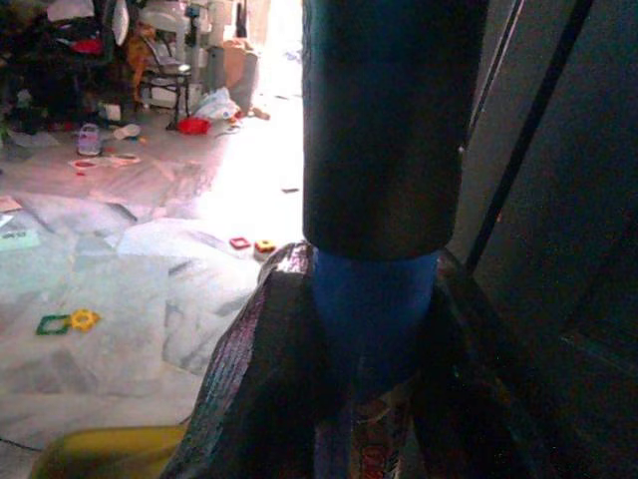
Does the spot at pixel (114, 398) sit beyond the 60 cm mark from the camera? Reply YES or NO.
YES.
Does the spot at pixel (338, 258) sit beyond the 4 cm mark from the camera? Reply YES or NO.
YES.
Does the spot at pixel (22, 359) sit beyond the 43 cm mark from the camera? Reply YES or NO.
YES.
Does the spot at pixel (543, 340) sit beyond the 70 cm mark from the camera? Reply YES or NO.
NO.
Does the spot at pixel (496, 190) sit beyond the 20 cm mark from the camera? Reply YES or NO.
YES.
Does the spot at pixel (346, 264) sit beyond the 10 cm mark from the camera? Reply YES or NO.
NO.
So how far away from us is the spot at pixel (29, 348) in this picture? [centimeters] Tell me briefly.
The depth of the spot at pixel (29, 348) is 103.6 cm.
